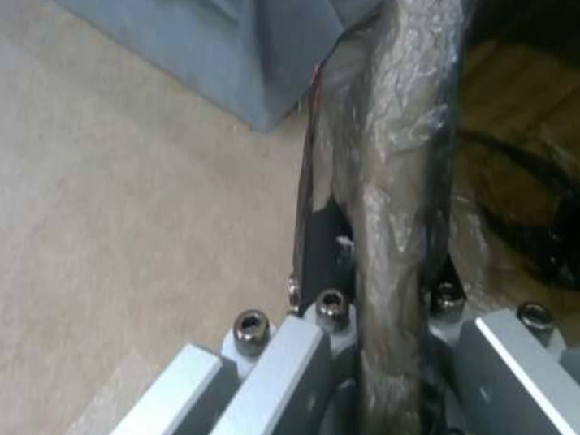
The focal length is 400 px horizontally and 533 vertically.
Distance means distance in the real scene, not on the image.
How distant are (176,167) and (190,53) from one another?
0.154m

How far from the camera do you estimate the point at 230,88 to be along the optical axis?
0.676 m

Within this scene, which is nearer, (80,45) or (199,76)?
(199,76)

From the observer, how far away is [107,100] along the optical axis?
0.756 m

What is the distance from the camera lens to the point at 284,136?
2.265 feet

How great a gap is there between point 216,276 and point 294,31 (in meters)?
0.271

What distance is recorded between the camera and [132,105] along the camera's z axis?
2.449ft

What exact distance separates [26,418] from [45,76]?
0.531 meters

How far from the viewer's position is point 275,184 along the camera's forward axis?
63.7cm

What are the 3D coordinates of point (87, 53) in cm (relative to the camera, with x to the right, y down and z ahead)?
(-41.2, -25.2, 83.4)

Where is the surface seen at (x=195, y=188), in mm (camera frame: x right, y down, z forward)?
(-147, -33, 639)

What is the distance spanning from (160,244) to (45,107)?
14.04 inches

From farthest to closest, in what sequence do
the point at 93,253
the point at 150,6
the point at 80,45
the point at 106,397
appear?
the point at 80,45 → the point at 150,6 → the point at 93,253 → the point at 106,397

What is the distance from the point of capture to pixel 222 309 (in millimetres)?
531

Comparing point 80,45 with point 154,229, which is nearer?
point 154,229

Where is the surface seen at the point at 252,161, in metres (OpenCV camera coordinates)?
(-0.061, -0.068, 0.665)

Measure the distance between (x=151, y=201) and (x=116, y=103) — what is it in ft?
0.699

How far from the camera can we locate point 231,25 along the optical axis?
0.583 m

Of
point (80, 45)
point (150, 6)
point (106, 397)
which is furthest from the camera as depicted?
point (80, 45)

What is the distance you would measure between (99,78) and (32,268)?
33.6cm

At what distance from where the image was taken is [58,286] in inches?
21.89

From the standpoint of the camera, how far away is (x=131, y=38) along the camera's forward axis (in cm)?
79.7

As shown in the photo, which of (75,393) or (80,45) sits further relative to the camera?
(80,45)
